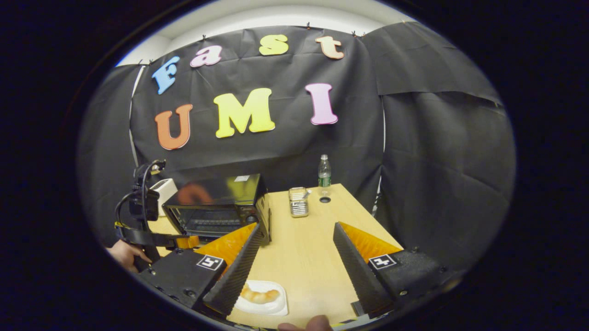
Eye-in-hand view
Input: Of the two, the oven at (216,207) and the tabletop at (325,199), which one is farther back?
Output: The tabletop
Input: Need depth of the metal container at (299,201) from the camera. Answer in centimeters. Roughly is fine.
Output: 58 centimeters
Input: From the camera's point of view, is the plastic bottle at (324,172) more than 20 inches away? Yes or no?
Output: Yes
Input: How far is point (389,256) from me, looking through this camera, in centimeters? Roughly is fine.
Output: 6 centimeters
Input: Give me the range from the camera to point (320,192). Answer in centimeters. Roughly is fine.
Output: 70 centimeters
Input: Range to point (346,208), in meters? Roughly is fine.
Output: 0.57 meters
